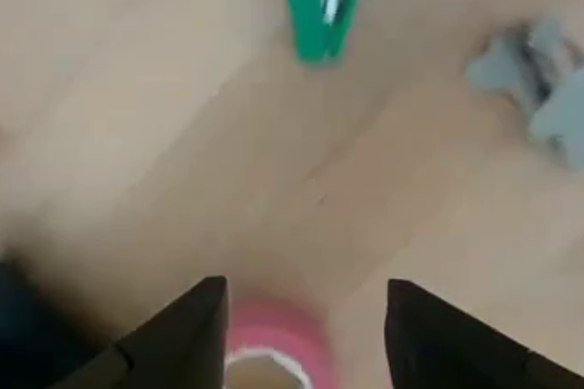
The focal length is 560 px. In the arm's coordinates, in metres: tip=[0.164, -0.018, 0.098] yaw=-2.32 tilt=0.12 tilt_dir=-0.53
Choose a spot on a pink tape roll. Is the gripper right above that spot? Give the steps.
Pink tape roll: pixel (269, 382)
Spot straight below the gripper: (285, 187)
Gap right in the picture ≈ -0.006 m
Gap up in the picture ≈ -0.088 m
Picture right, in the arm's axes = (cos(yaw), sin(yaw)) = (cos(-2.32), sin(-2.32)) = (-0.681, -0.732)
Picture up, in the arm's axes = (-sin(yaw), cos(yaw)) = (0.732, -0.681)
Move = gap right × picture right + gap up × picture up = -0.006 × (-0.681, -0.732) + (-0.088) × (0.732, -0.681) = (-0.060, 0.064) m
Goal = tip + move = (0.164, -0.018) + (-0.060, 0.064) = (0.104, 0.046) m
Distance to move = √((-0.060)² + 0.064²) = 0.088 m
Lined up (within 0.02 m)? 0.088 ≥ 0.02, so no
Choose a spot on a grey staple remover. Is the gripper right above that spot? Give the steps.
Grey staple remover: pixel (557, 85)
Spot straight below the gripper: (285, 187)
Gap right in the picture ≈ 0.100 m
Gap up in the picture ≈ 0.038 m
Picture right, in the arm's axes = (cos(yaw), sin(yaw)) = (cos(-2.32), sin(-2.32)) = (-0.681, -0.732)
Picture up, in the arm's axes = (-sin(yaw), cos(yaw)) = (0.732, -0.681)
Move = gap right × picture right + gap up × picture up = 0.100 × (-0.681, -0.732) + 0.038 × (0.732, -0.681) = (-0.040, -0.099) m
Goal = tip + move = (0.164, -0.018) + (-0.040, -0.099) = (0.124, -0.117) m
Distance to move = √((-0.040)² + (-0.099)²) = 0.107 m
Lined up (within 0.02 m)? 0.107 ≥ 0.02, so no
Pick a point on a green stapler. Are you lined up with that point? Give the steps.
Green stapler: pixel (323, 2)
Spot straight below the gripper: (285, 187)
Gap right in the picture ≈ 0.012 m
Gap up in the picture ≈ 0.067 m
Picture right, in the arm's axes = (cos(yaw), sin(yaw)) = (cos(-2.32), sin(-2.32)) = (-0.681, -0.732)
Picture up, in the arm's axes = (-sin(yaw), cos(yaw)) = (0.732, -0.681)
Move = gap right × picture right + gap up × picture up = 0.012 × (-0.681, -0.732) + 0.067 × (0.732, -0.681) = (0.041, -0.054) m
Goal = tip + move = (0.164, -0.018) + (0.041, -0.054) = (0.205, -0.072) m
Distance to move = √(0.041² + (-0.054)²) = 0.068 m
Lined up (within 0.02 m)? 0.068 ≥ 0.02, so no
